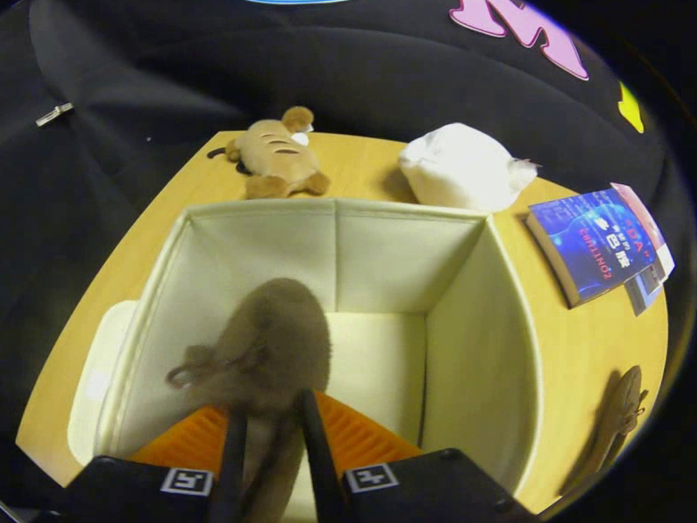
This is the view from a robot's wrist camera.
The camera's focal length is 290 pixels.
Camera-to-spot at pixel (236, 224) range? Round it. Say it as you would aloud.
Seventeen centimetres.
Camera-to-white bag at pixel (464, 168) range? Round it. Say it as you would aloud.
Thirty-one centimetres.
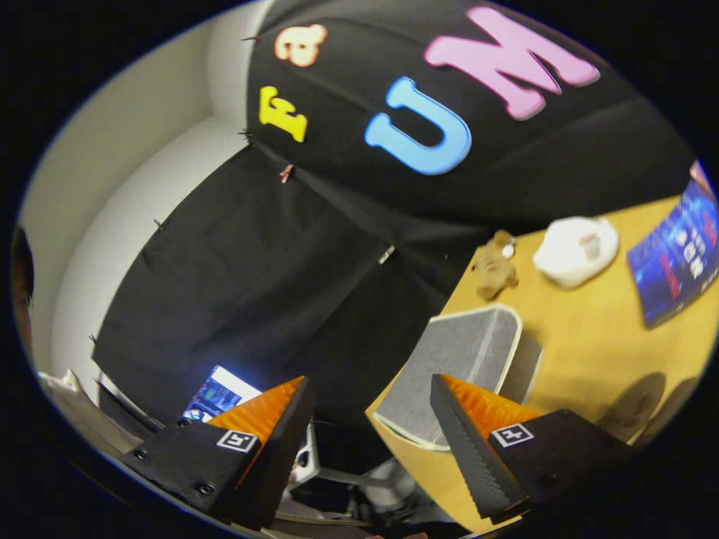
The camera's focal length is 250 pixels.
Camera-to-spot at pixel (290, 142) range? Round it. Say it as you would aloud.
One hundred five centimetres.
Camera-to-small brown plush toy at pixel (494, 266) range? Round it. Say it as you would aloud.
Sixty-three centimetres.
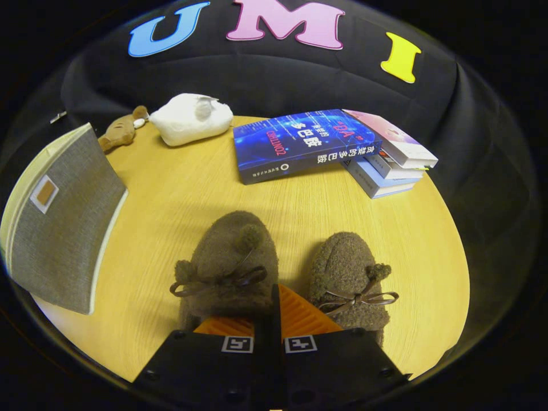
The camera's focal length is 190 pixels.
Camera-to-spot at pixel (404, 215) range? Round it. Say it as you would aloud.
Thirty centimetres.
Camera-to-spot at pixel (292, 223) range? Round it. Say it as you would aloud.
Twenty-six centimetres.
